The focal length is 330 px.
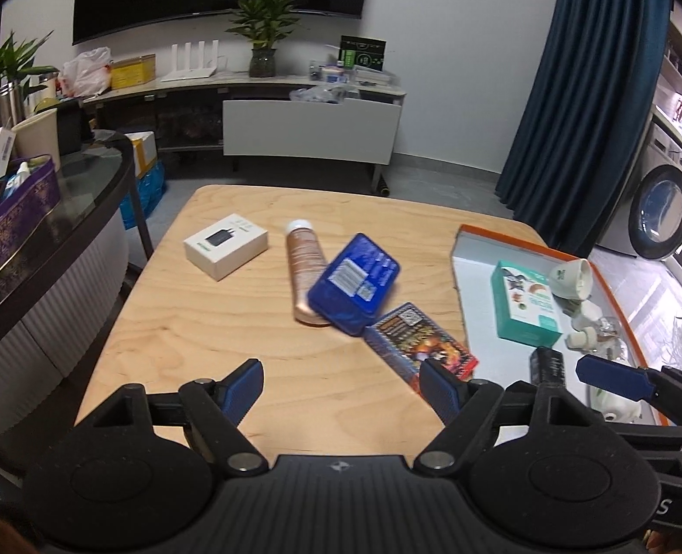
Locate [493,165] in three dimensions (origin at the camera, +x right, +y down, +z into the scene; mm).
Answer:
(870, -648, 1645)

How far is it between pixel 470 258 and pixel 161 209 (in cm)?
112.5

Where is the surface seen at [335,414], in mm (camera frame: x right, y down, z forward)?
(-4, 105, 232)

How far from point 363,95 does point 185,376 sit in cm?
111.6

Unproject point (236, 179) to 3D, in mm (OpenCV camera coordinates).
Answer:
(-443, -418, 1301)

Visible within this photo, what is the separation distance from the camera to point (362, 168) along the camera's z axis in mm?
1520

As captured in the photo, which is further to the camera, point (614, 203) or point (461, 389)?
point (614, 203)

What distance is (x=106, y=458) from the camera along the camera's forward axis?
4.9cm

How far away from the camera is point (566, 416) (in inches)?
2.79

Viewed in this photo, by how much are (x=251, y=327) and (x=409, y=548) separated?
265 millimetres

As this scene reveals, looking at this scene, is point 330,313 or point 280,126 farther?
point 280,126

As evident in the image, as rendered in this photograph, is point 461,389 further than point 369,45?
No

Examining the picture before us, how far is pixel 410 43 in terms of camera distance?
3.907ft

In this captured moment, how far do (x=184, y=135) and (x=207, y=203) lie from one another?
95.4 centimetres

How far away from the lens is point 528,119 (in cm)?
126.6

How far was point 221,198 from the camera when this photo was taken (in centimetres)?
44.7

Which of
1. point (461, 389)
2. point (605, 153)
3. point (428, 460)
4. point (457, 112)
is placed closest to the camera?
point (428, 460)

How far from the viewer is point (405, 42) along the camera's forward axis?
3.905 ft

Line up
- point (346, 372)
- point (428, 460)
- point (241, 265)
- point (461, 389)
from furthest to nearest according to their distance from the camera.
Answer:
point (241, 265), point (346, 372), point (461, 389), point (428, 460)

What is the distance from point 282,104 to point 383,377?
988 millimetres

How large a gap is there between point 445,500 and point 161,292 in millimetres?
325

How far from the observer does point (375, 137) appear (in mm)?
1077

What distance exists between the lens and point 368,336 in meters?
0.282
